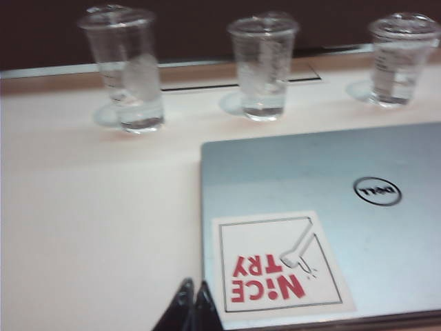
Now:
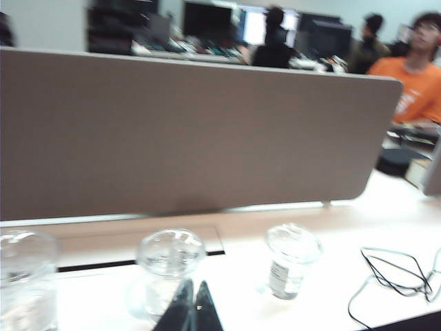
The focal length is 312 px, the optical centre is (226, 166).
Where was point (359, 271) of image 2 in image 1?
out of view
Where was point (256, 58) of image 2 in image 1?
out of view
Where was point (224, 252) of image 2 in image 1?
[320, 78]
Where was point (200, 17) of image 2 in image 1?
out of view
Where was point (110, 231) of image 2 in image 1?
[204, 70]
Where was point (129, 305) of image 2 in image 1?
[226, 107]
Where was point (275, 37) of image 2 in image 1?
out of view
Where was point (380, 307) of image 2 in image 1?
out of view
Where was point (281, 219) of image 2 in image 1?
hidden
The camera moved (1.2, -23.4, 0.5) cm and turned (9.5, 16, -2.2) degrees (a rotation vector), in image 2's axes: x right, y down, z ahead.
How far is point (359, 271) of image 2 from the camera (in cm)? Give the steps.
Match in image 1: out of view, so can't triangulate
Estimated depth: about 62.7 cm
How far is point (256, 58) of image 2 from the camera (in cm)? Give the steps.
Match in image 1: out of view, so can't triangulate
Estimated depth: about 278.5 cm
